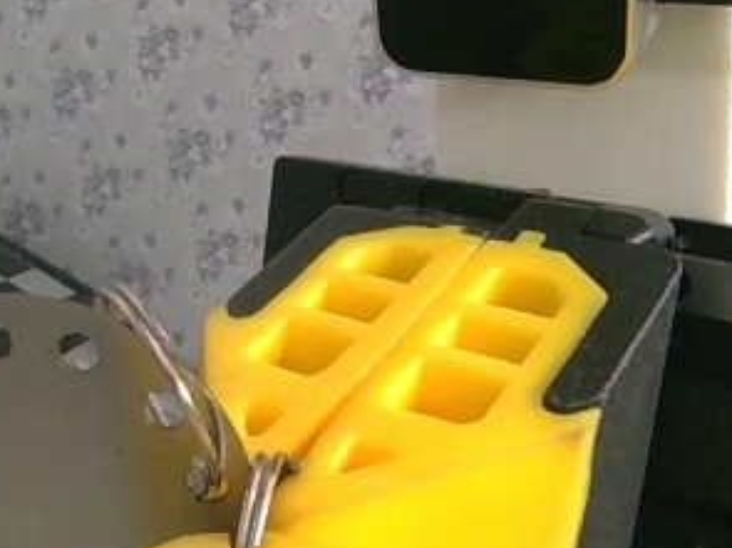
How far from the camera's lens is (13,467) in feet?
0.32

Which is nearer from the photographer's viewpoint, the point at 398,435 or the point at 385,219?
the point at 398,435

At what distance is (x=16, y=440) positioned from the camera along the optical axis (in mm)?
96

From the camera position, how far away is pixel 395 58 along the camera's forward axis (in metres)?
0.17

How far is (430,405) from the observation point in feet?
0.39

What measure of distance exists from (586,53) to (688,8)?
0.053 ft

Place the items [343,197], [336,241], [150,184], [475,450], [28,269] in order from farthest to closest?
1. [150,184]
2. [28,269]
3. [343,197]
4. [336,241]
5. [475,450]

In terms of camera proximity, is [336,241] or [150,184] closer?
[336,241]

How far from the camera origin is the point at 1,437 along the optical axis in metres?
0.10

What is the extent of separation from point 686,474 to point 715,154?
5.0 centimetres

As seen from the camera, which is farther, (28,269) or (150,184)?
(150,184)

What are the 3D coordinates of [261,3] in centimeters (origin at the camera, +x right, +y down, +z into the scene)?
(-8.2, -21.0, 74.4)

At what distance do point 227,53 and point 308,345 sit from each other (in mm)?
669

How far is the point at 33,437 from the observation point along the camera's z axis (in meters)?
0.10

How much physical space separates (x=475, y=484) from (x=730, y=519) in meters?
0.07

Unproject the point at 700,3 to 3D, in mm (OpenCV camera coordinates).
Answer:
(48, -40, 149)

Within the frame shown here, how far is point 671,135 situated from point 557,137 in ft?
0.06

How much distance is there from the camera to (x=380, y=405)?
11.1cm

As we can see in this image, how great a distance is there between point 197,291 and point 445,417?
0.71 meters

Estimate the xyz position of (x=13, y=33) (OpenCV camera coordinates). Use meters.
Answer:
(-0.302, -0.206, 0.794)

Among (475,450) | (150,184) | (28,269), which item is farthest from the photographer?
(150,184)

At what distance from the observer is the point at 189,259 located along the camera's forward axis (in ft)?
2.65

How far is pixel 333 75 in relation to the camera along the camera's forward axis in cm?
74.6
